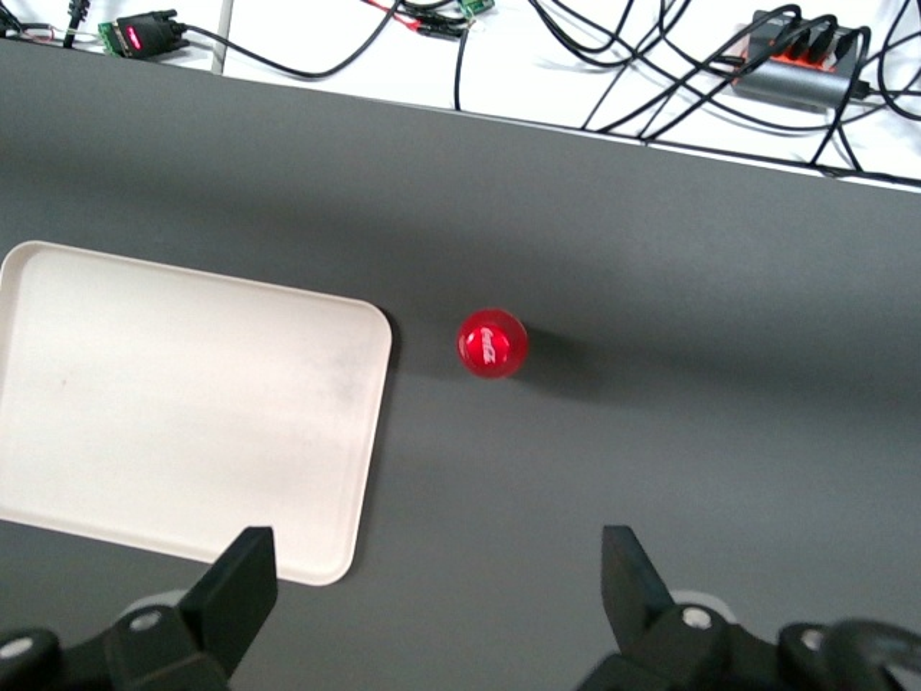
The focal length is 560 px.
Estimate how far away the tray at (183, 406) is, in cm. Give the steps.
Physical size ≈ 26.7 cm
Opposite edges: (151, 548), (202, 272)
Apparent size = √((202 - 151)² + (548 - 272)²) = 281 px
Distance = focal length × physical size / apparent size = 560 × 26.7 / 281 = 53.2 cm
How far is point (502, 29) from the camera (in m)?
0.503
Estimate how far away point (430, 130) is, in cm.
50.4
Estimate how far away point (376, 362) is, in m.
0.511
